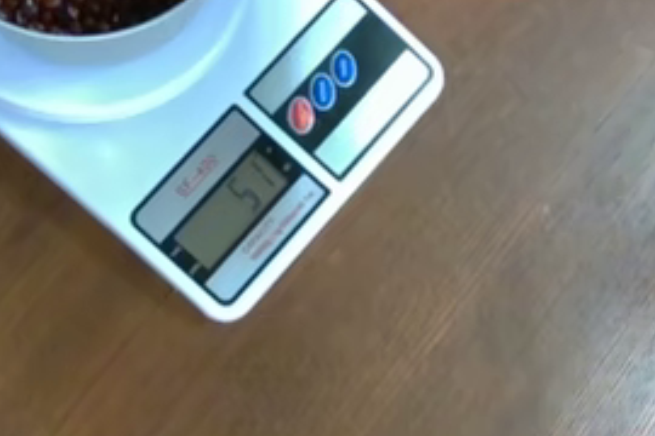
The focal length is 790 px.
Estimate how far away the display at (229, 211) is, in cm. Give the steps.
Real size ≈ 5.2 cm
Endpoints: (192, 253), (273, 163)
Size in the image = √((273 − 192)² + (253 − 163)²) = 121 px
Distance = focal length × real size / size in the image = 790 × 5.2 / 121 = 34.0 cm
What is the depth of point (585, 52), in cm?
36.9
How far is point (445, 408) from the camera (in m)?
0.340
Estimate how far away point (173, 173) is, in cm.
32.7
